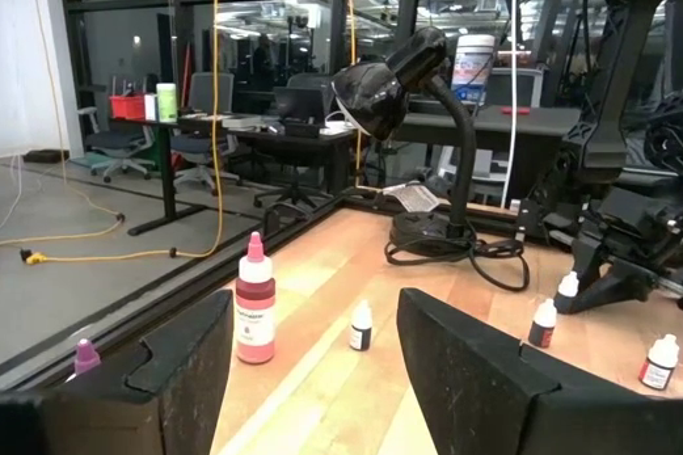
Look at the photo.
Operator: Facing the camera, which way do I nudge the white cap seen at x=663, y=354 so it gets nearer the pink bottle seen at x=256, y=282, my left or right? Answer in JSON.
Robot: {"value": "right"}
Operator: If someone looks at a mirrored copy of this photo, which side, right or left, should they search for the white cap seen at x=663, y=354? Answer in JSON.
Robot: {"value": "left"}
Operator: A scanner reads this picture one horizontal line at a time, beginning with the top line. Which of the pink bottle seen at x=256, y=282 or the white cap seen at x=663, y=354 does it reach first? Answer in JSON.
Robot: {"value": "the pink bottle"}
